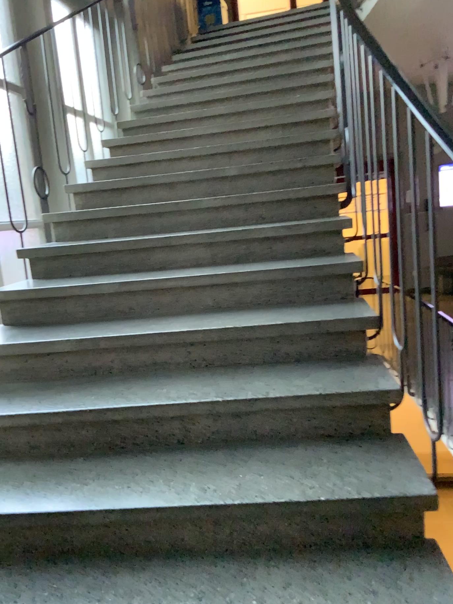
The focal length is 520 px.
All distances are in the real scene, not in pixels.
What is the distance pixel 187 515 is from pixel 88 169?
8.71ft

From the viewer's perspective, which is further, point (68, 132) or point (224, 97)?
point (224, 97)

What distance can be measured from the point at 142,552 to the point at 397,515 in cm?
67

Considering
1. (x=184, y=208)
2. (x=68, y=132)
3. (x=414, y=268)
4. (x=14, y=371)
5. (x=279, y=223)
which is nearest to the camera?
(x=414, y=268)

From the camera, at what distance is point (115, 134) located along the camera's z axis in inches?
153

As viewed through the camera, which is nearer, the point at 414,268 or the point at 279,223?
the point at 414,268

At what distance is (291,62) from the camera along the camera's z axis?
172 inches

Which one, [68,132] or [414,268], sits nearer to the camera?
[414,268]

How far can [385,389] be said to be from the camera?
1599mm

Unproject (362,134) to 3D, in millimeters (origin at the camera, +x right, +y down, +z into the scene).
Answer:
(514, -630, 1961)

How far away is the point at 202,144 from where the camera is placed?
11.1 feet

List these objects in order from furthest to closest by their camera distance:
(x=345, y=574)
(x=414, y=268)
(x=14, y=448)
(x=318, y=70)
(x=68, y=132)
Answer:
(x=318, y=70)
(x=68, y=132)
(x=14, y=448)
(x=414, y=268)
(x=345, y=574)

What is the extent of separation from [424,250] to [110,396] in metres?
1.06

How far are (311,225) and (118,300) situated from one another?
91 centimetres

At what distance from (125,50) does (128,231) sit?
228 cm

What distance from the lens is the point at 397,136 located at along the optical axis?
1.48m

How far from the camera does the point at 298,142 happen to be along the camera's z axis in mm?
3224

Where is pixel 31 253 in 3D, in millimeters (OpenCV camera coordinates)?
(-958, -240, 2570)

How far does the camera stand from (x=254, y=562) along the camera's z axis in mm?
1355

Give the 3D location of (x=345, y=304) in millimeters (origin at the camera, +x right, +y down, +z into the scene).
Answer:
(456, 12, 2005)

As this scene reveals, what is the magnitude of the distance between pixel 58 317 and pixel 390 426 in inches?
55.3

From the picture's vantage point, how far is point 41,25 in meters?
3.53

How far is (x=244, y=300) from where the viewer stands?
2.18m
